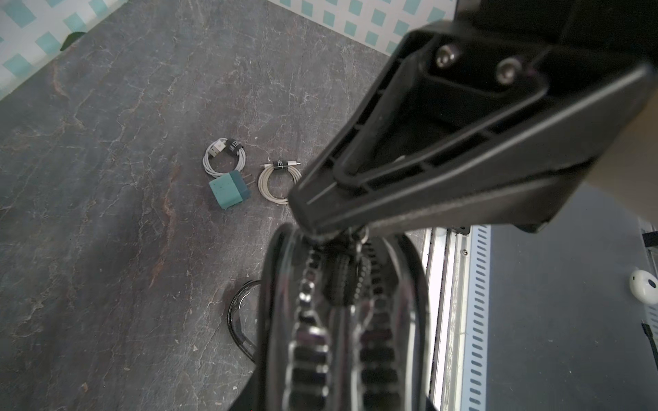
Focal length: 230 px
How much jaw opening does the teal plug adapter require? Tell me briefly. It's about 4.6 centimeters across.
